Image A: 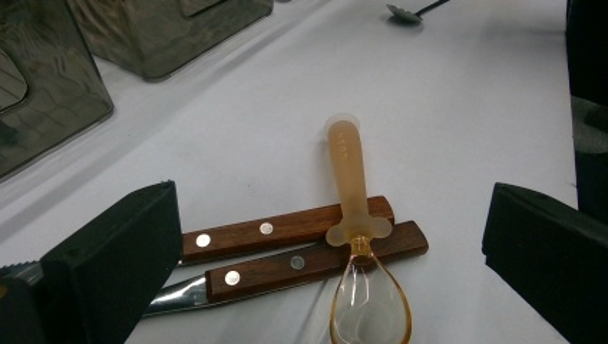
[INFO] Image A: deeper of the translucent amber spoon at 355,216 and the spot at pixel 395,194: the spot at pixel 395,194
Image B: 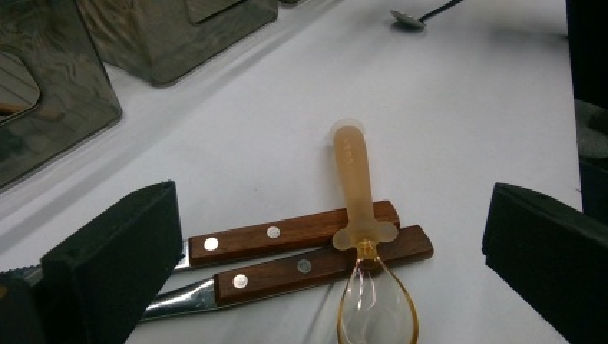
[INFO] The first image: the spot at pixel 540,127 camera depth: 22cm
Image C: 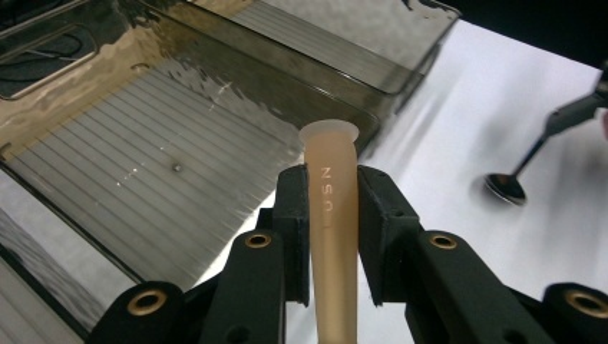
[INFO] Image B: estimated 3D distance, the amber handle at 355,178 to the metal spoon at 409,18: 23cm
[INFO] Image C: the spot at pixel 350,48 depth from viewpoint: 36cm
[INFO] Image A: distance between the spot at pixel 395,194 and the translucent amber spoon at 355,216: 5cm
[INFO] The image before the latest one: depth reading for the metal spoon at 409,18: 30cm
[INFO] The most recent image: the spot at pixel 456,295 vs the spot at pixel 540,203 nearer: the spot at pixel 456,295
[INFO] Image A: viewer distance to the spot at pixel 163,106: 20cm
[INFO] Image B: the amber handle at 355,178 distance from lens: 15cm
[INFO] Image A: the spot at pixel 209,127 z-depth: 19cm
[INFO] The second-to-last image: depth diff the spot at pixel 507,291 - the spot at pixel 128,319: 8cm
